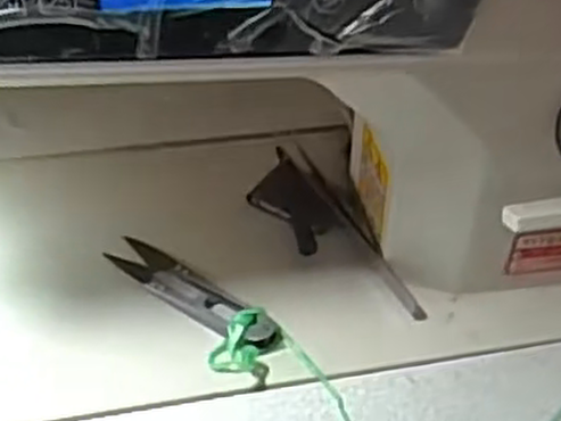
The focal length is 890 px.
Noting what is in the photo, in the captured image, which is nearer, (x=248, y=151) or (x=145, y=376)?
(x=145, y=376)

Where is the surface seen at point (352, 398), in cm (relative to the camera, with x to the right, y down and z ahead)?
(3.1, 8.1, 37.9)

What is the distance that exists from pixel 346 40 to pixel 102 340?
178mm

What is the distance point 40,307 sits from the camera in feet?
1.363

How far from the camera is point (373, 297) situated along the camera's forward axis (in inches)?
16.62

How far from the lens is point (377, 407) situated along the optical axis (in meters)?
0.376

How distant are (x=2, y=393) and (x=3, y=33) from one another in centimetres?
15.9

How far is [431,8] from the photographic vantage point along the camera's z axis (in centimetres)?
31.2

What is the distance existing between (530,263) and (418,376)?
0.079m

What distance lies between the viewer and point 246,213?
462 mm

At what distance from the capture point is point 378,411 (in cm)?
37.5

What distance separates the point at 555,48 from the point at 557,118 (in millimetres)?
33

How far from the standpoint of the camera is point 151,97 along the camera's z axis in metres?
0.508

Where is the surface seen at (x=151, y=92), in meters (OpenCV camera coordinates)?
(-0.072, -0.066, 0.508)

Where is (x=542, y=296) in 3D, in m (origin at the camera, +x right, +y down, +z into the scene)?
(0.127, 0.042, 0.427)

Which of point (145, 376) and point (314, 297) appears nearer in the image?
point (145, 376)

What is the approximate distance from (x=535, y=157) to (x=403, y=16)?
98mm

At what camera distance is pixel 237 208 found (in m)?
0.464

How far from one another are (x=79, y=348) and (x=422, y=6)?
0.210 metres

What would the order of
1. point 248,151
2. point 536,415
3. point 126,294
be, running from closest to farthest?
point 536,415, point 126,294, point 248,151

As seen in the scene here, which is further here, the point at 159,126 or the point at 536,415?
the point at 159,126

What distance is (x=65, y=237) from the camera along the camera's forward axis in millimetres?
450

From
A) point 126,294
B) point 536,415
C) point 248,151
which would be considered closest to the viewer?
point 536,415
